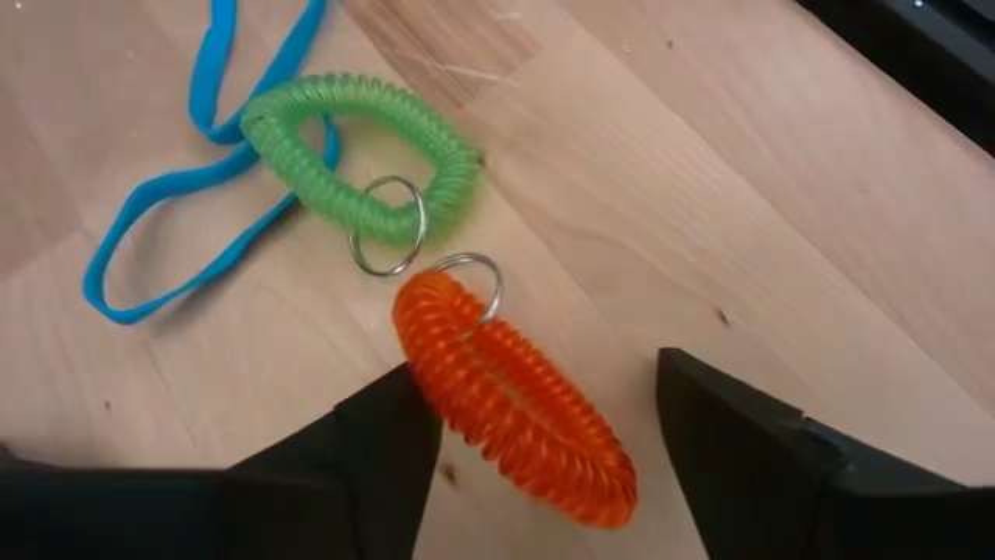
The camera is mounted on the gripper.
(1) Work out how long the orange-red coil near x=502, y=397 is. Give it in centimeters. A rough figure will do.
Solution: 6 centimeters
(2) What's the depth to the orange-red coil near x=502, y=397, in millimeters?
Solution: 87 millimeters
